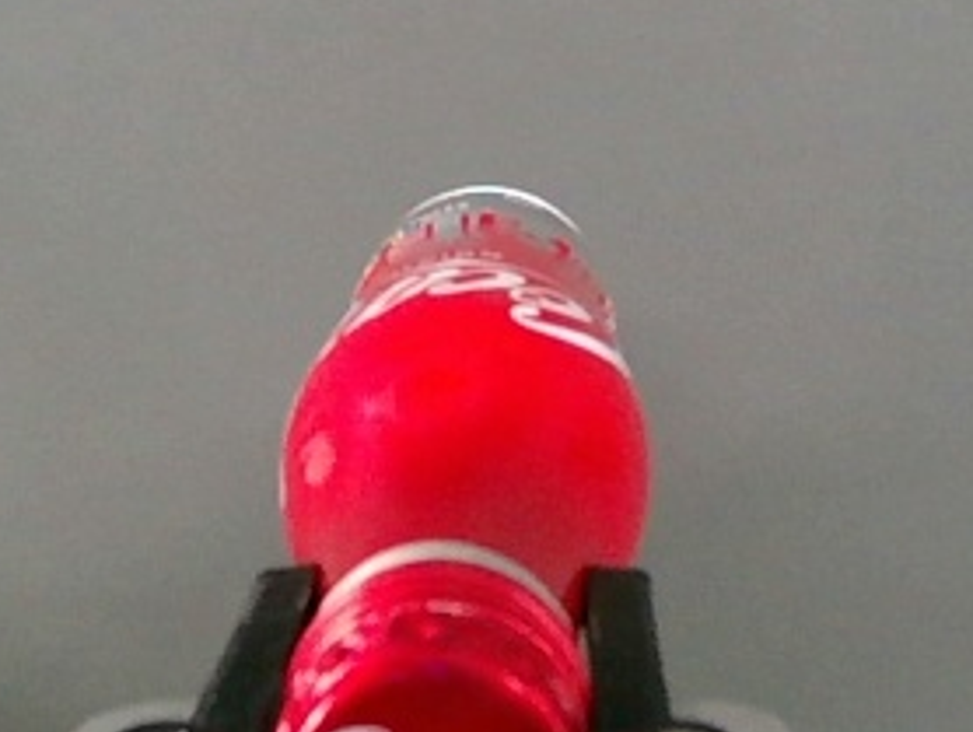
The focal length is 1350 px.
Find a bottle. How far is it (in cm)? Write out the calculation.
Location: (460, 467)
Edges: (297, 554), (632, 563)
Span in pixels = sqrt((632 - 297)^2 + (563 - 554)^2) = 335 px
True span: about 4.0 cm
Depth = focal length * true span / span in pixels = 1350 * 4.0 / 335 = 16.1 cm
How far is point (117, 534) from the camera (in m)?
0.652
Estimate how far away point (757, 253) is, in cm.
61.1
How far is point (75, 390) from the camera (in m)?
0.642
